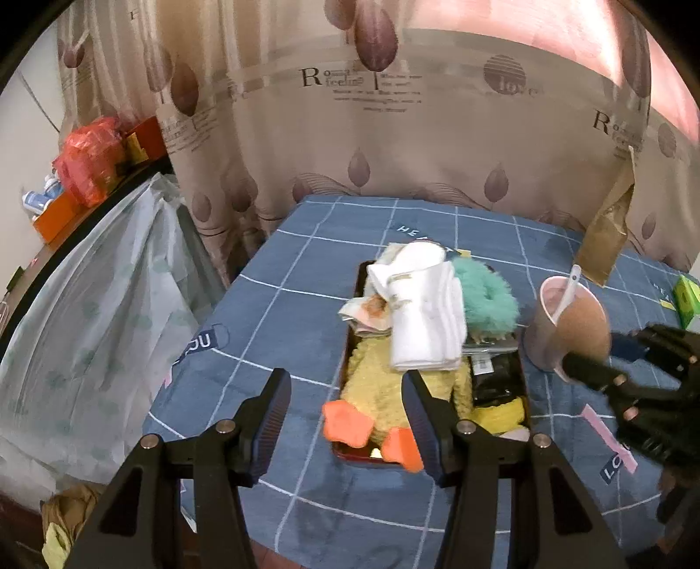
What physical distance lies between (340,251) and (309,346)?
0.18 metres

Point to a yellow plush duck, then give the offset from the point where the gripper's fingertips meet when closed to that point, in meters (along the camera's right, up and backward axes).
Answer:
[372,385], offset (0.021, -0.031, -0.073)

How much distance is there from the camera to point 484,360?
0.23 m

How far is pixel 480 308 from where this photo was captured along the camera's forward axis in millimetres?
208

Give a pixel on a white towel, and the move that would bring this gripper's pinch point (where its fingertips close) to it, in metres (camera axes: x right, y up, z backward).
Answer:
[426,323], offset (0.060, 0.019, -0.061)

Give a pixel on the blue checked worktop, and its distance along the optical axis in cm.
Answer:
[280, 306], 36.5 cm

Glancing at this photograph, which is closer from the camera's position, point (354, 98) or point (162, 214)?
point (354, 98)

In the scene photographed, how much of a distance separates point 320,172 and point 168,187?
44.2cm

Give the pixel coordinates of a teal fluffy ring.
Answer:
[486, 297]

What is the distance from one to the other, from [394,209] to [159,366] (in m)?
0.71

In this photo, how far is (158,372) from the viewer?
23.39 inches

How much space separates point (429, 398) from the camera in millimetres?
93

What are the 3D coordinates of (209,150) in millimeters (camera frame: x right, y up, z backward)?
(-315, 351, -493)

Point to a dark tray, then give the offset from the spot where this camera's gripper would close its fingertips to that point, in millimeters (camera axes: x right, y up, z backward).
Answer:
(350, 346), offset (6, -10, -131)

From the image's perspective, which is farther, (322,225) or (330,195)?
(330,195)

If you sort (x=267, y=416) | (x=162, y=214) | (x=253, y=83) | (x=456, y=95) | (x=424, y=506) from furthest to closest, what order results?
(x=162, y=214)
(x=253, y=83)
(x=456, y=95)
(x=424, y=506)
(x=267, y=416)

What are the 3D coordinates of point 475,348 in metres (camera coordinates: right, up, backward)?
(0.120, -0.043, -0.226)

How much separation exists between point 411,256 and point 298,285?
18.8cm

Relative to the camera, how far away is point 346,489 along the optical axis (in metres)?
0.20

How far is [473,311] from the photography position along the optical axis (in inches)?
8.21

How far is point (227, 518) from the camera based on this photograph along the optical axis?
1.62 inches

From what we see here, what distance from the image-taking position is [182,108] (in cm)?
36.3
